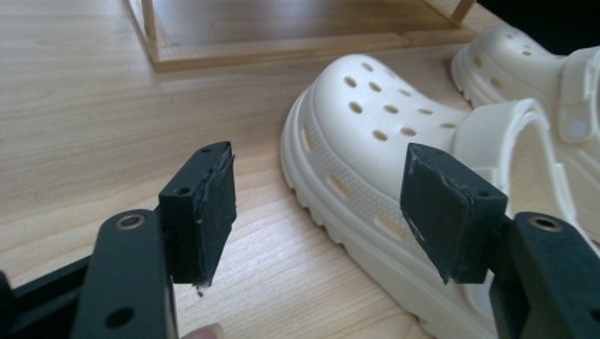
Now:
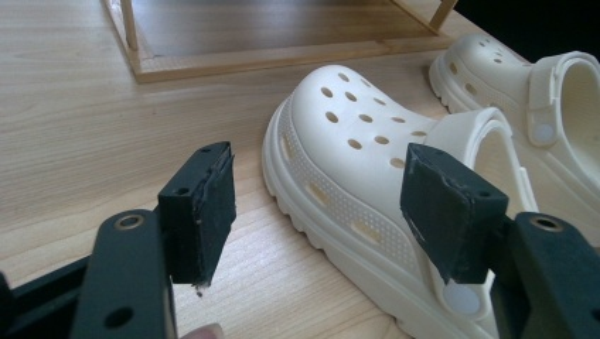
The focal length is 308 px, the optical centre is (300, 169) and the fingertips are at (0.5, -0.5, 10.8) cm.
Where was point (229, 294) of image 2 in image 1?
[248, 287]
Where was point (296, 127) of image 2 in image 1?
[318, 118]
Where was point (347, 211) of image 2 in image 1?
[370, 204]
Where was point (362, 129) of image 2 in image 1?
[388, 120]
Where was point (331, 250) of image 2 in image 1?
[352, 245]
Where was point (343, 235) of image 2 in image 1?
[365, 229]
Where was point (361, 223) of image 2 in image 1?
[385, 218]
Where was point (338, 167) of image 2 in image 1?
[362, 159]
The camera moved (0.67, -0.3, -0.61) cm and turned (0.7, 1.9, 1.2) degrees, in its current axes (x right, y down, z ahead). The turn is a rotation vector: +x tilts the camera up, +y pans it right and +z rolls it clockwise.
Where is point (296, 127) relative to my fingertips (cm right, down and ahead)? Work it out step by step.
Same point in image 1: (318, 118)
Lens distortion: small
Without the rotation = (318, 118) rotated by (-0.7, -1.9, -1.2) degrees = (307, 122)
Disparity in x = 307 − 296 = 11 px
Pixels from centre = 307 − 300 = 7 px
Depth = (focal length × move right − pixels from centre × move ahead) / disparity = (308 × 0.67 − 7 × (-0.61)) / 11 = (206.36 − (-4.27)) / 11 = 210.63 / 11 = 19.1 cm
Right of the camera = (x − centre x) × depth / focal length = (296 − 300) × 19.1 / 308 = -0.2 cm
Down from the camera = (y − centre y) × depth / focal length = (127 − 169) × 19.1 / 308 = -2.6 cm
From the fingertips = (right, down, depth) − fingertips = (-0.2, -2.6, 19.1) − (0.5, -0.5, 10.8) = (-0.7, -2.1, 8.3) cm
Between the fingers? no
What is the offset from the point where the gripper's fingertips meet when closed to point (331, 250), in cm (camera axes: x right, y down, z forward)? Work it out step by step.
Same point in image 1: (352, 245)
Lens distortion: small
Without the rotation = (352, 245) rotated by (-0.7, -1.9, -1.2) degrees = (343, 248)
Disparity in x = 343 − 331 = 12 px
Pixels from centre = 343 − 300 = 43 px
Depth = (focal length × move right − pixels from centre × move ahead) / disparity = (308 × 0.67 − 43 × (-0.61)) / 12 = (206.36 − (-26.23)) / 12 = 232.59 / 12 = 19.4 cm
Right of the camera = (x − centre x) × depth / focal length = (331 − 300) × 19.4 / 308 = 2.0 cm
Down from the camera = (y − centre y) × depth / focal length = (250 − 169) × 19.4 / 308 = 5.1 cm
From the fingertips = (right, down, depth) − fingertips = (2.0, 5.1, 19.4) − (0.5, -0.5, 10.8) = (1.5, 5.6, 8.6) cm
Between the fingers? no
